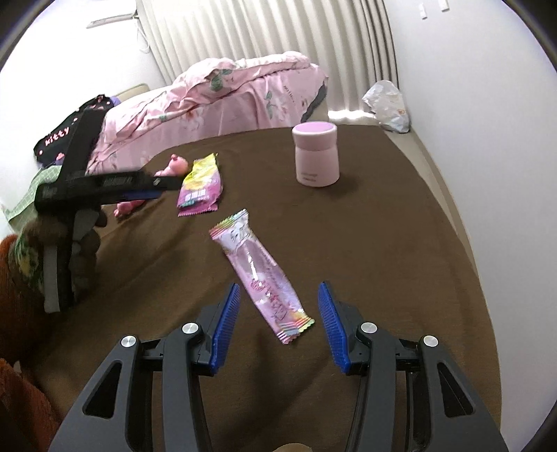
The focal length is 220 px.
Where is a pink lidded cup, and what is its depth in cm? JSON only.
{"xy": [316, 154], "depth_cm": 21.7}
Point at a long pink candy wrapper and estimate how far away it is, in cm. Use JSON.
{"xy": [261, 274], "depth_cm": 14.3}
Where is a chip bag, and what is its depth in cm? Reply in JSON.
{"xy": [200, 185], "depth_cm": 25.6}
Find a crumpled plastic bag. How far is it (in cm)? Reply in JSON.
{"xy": [386, 101], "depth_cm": 128.6}
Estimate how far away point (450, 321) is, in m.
0.10
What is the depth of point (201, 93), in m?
0.45
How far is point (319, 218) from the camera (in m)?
0.20
